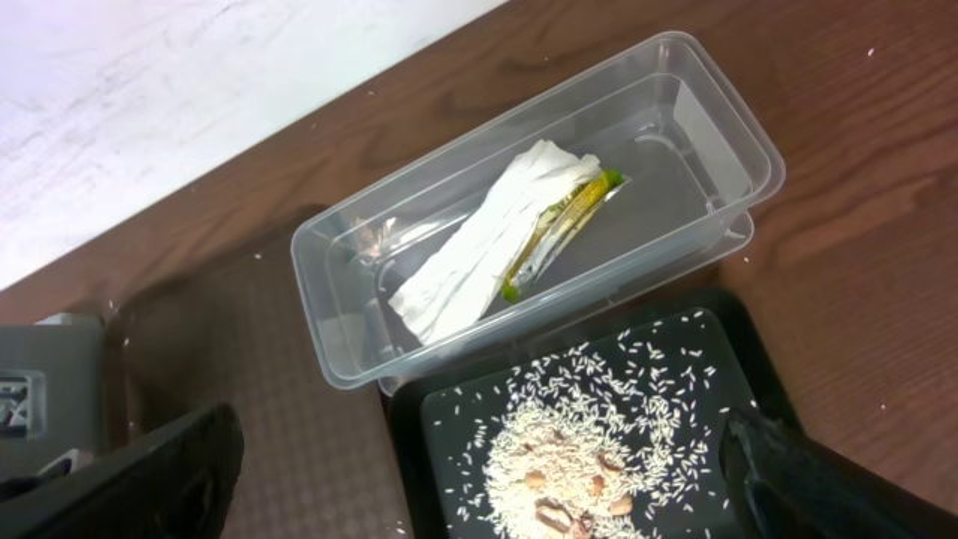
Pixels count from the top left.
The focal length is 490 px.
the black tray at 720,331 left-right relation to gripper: right
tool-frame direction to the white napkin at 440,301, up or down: down
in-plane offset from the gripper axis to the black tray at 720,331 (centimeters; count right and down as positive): (18, 12)
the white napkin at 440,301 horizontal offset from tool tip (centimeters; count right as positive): -3
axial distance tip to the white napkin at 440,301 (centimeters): 29
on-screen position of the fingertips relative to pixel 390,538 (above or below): above
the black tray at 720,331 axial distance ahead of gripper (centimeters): 23
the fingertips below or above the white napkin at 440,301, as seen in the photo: below
